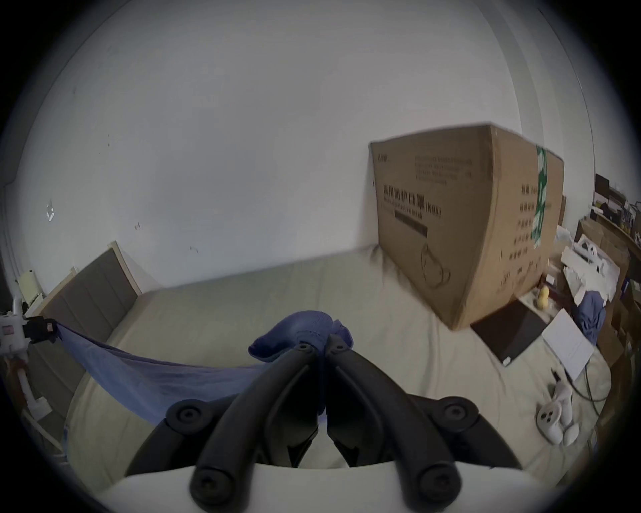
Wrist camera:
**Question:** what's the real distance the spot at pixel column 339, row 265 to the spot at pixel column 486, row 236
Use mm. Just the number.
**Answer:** 593

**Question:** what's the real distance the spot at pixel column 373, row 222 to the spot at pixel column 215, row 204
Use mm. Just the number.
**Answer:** 750

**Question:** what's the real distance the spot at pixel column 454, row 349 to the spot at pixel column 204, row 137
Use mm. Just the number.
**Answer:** 1139

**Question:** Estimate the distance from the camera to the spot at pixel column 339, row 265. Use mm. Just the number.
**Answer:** 810

